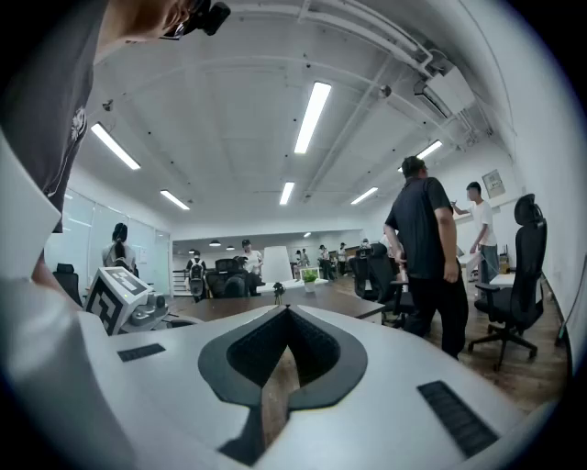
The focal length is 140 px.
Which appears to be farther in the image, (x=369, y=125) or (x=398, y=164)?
(x=398, y=164)

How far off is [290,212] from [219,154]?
10.084 feet

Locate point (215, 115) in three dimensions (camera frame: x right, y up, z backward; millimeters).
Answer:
(-1364, 2105, -1795)

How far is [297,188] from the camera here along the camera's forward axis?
4.662 m

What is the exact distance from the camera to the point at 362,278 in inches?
76.16

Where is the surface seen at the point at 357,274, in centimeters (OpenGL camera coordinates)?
(100.6, -62.5, -200.9)

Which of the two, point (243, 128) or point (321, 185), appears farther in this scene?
point (321, 185)

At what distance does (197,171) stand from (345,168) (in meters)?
4.072

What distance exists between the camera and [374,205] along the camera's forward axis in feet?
16.626

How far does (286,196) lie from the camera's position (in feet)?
11.931

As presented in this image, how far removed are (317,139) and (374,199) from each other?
12.208 feet

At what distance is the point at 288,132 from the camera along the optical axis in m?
2.468

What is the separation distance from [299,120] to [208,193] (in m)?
3.645

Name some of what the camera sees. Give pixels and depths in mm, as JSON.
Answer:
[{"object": "lamp", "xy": [273, 273], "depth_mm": 627}]

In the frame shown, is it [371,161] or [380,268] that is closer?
[380,268]

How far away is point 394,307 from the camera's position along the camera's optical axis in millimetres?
1087

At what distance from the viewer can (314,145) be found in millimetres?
2809

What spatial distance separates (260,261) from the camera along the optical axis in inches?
109.16
